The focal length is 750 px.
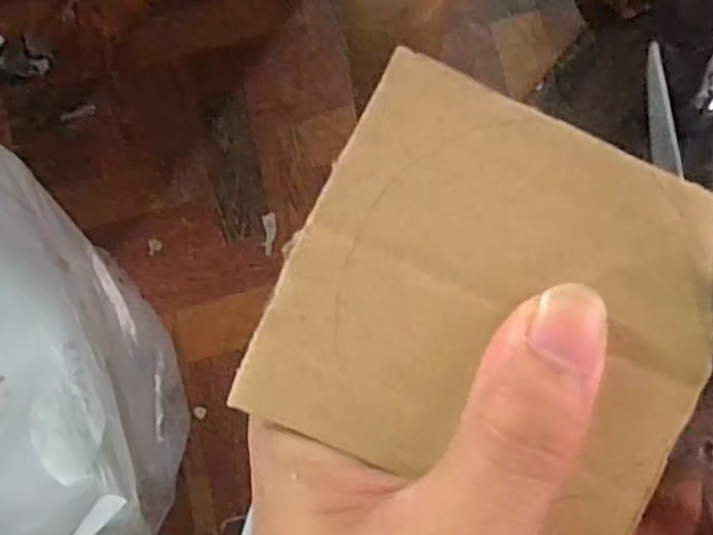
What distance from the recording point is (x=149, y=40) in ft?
3.71

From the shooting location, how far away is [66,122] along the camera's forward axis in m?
1.09

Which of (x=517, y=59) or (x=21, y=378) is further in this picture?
(x=517, y=59)

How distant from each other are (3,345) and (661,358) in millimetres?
516

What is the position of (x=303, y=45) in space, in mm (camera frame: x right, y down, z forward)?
(-74, -313, 1070)

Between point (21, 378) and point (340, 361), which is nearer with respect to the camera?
point (340, 361)

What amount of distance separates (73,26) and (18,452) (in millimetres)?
783

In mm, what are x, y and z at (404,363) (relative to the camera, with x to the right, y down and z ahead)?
(10, 19, 151)

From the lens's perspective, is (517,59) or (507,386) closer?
(507,386)

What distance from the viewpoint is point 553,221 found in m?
0.14

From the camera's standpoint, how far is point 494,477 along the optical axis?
130mm

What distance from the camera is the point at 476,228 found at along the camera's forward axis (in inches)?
5.76

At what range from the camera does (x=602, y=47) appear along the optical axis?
104.2 cm

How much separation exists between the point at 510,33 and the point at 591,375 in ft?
3.28

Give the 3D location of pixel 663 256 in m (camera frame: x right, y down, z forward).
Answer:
(0.060, -0.002, 0.144)

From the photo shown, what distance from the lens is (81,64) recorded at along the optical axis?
1113mm

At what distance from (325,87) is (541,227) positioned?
92.1cm

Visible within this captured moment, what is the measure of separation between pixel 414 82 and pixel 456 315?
0.151ft

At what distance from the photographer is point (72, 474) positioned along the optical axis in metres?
0.51

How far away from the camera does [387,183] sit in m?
0.15

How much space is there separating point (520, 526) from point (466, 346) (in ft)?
0.12

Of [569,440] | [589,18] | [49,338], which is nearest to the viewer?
[569,440]

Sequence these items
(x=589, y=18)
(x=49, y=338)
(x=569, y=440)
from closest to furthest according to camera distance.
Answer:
(x=569, y=440) → (x=49, y=338) → (x=589, y=18)
